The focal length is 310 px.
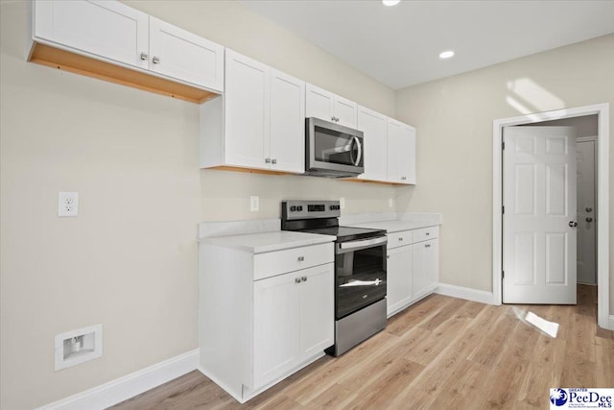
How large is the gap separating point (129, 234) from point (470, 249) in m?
3.60

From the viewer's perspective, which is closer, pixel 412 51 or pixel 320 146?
pixel 320 146

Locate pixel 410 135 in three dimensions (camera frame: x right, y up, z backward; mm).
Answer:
(1340, 898, -4078)

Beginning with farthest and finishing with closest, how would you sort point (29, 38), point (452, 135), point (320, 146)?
1. point (452, 135)
2. point (320, 146)
3. point (29, 38)

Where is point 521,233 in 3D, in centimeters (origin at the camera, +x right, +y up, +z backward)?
(246, -33, -360)

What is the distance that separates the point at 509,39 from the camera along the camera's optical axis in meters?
3.05

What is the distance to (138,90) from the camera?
194 cm

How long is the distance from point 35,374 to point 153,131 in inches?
57.2

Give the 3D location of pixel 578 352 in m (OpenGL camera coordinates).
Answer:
(2.10, -1.14, -2.42)

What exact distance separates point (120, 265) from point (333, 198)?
208cm

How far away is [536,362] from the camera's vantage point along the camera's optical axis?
7.48 feet

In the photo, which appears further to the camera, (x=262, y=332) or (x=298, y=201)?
(x=298, y=201)

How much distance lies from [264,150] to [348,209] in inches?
62.1

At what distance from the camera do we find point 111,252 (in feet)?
6.01

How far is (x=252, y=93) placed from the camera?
218cm

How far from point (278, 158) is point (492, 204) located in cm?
270

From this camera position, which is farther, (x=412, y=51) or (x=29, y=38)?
(x=412, y=51)

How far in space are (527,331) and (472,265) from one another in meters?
1.03

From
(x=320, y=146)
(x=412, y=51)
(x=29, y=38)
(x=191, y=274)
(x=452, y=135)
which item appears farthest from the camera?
(x=452, y=135)

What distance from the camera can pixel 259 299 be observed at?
5.95ft

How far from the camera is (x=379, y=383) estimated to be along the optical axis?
80.0 inches

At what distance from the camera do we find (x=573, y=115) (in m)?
3.14

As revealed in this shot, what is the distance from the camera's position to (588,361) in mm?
2287
